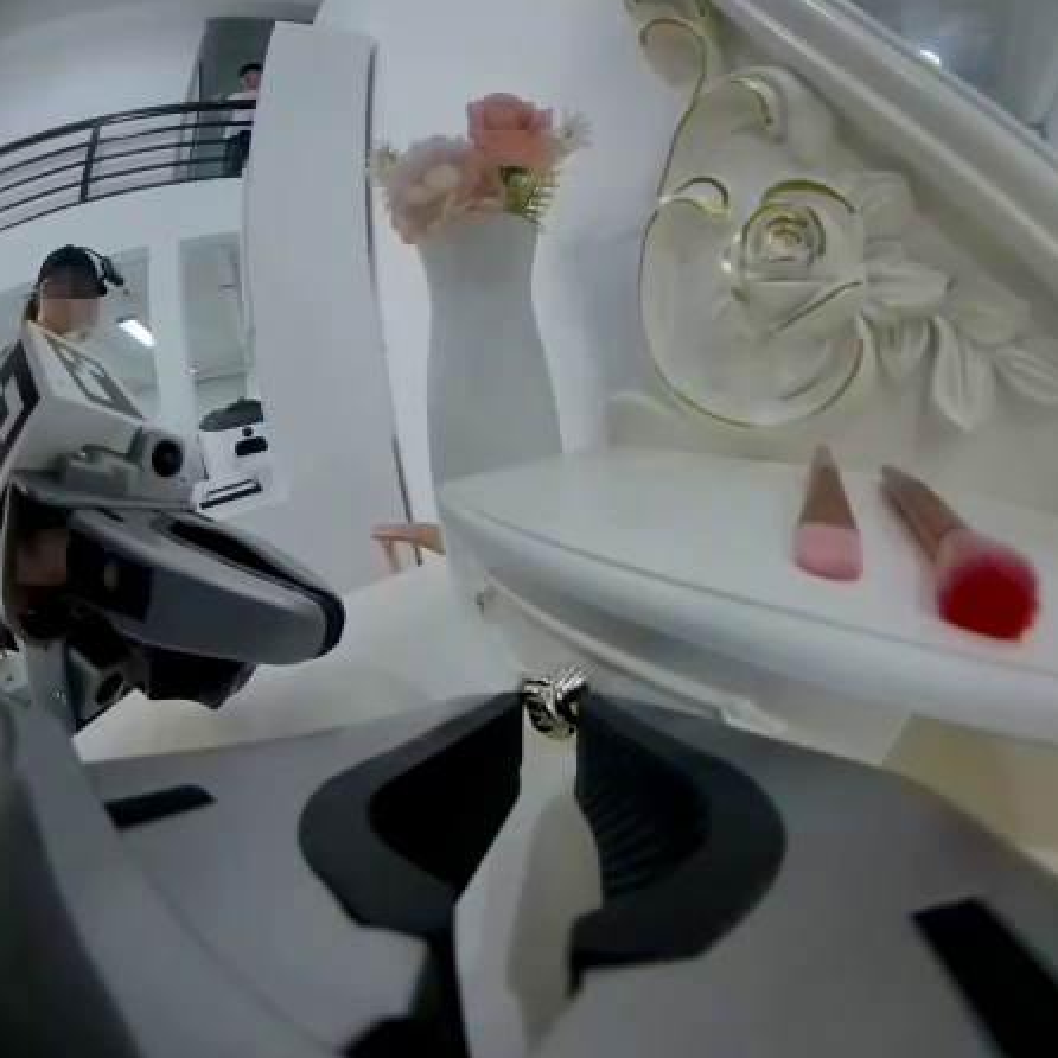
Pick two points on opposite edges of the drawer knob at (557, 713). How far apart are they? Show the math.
Physical size ~ 1.6 cm
Opposite edges: (550, 677), (563, 738)
Size in pixels = sqrt((563 - 550)**2 + (738 - 677)**2) = 62 px
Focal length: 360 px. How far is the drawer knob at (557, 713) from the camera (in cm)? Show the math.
Depth = focal length * physical size / size in pixels = 360 * 1.6 / 62 = 9.3 cm
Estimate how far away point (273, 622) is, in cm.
9.9
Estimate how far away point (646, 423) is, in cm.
20.9
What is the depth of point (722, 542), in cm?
8.8
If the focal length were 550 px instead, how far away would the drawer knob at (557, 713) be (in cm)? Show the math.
Depth = focal length * physical size / size in pixels = 550 * 1.6 / 62 = 14.2 cm
